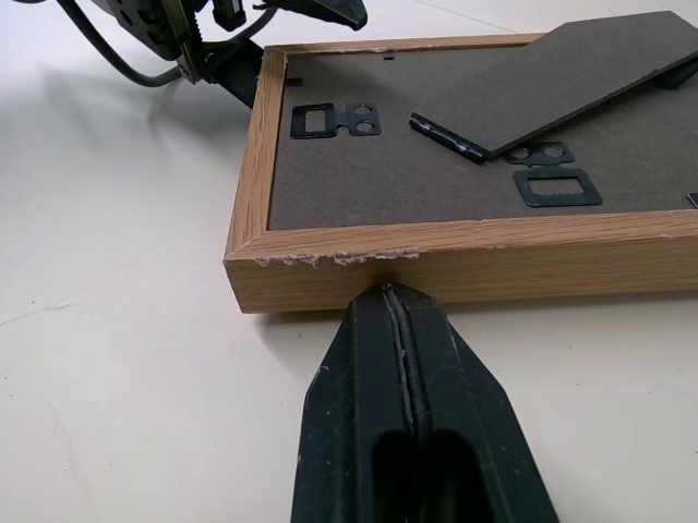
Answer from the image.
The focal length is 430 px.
Calculate the distance from the spot at (x=273, y=268) to the spot at (x=668, y=69). Give it in inches. Round it. Reply in plain English.
7 in or so.
What distance is the spot at (x=273, y=268) from the camera at (inches)? Round it. Reply in plain English.
It's 4 in away.
Range to the spot at (x=585, y=280) (inches)? Round it. Reply in plain English.
Roughly 4 in from the viewpoint.
